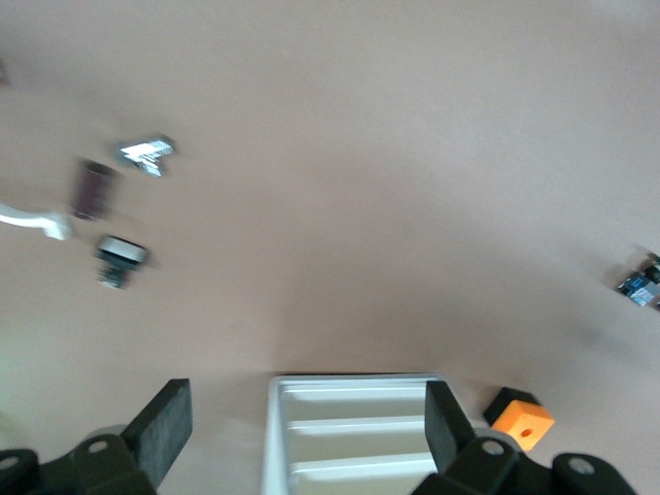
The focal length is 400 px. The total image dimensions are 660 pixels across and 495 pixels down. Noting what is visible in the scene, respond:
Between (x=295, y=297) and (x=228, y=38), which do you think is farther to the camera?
(x=295, y=297)

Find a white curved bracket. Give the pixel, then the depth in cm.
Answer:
(26,219), 44.9 cm

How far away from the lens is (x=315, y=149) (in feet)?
1.568

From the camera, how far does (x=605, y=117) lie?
513 millimetres

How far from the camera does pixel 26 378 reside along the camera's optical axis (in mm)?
559

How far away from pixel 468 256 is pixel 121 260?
18.22 inches

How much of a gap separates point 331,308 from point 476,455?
48.5 centimetres

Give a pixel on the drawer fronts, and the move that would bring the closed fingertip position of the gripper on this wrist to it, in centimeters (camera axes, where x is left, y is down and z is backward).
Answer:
(356, 433), offset (-4.3, 19.6, -40.2)

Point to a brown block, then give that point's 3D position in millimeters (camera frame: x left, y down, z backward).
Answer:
[93,189], at (267, -70, -441)

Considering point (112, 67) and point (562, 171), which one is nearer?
point (112, 67)

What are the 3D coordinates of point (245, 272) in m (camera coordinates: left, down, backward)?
(0.118, 0.028, -0.539)

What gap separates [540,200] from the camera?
0.554 metres

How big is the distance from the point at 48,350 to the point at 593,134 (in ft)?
2.591

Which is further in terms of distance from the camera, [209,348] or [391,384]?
[391,384]

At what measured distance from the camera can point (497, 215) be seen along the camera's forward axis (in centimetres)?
55.5

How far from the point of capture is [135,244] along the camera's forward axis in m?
0.498

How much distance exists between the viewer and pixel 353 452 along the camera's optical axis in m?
0.536

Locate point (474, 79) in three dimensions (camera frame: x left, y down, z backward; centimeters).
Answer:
(-16.7, -20.3, -46.8)

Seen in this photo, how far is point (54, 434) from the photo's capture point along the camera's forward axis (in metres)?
0.610

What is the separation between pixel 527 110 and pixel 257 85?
1.083ft
